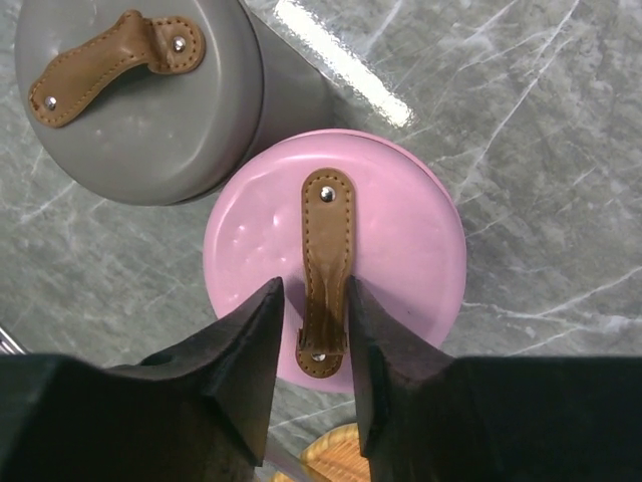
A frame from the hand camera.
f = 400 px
[request] Is the spot at pixel x=458, y=466 less than 1 centimeter from the camera?
[reply] no
[request] Is the spot at pixel x=394, y=215 less than 5.7 centimeters from the camera?
[reply] no
[request] Is the spot at pixel x=430, y=289 less than 31 centimeters from the camera?
[reply] yes
[request] Is the spot at pixel x=527, y=44 less than 40 centimeters from the camera?
[reply] yes
[request] Is the spot at pixel x=475, y=201 less than 64 centimeters from the camera?
[reply] yes
[request] Is the spot at pixel x=121, y=275 less than 80 centimeters from the camera?
[reply] yes
